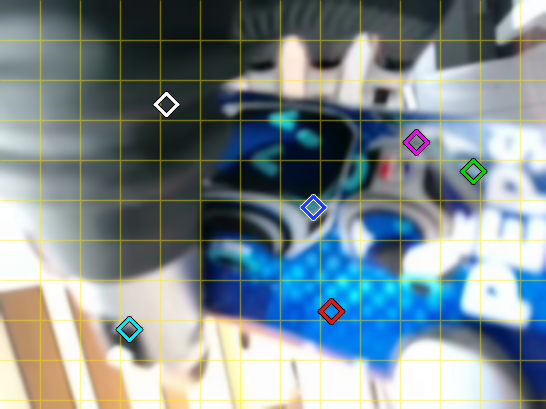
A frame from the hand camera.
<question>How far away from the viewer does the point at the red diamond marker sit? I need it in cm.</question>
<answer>8.6 centimetres</answer>
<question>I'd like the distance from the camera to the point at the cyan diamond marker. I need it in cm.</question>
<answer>8.3 centimetres</answer>
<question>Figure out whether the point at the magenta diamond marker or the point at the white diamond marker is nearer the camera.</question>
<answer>The point at the white diamond marker</answer>
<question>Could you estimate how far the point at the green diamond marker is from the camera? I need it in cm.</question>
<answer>8.7 centimetres</answer>
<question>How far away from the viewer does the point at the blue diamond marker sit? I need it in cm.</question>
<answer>9.3 centimetres</answer>
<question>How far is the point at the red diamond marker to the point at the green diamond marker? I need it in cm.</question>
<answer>5.1 centimetres</answer>
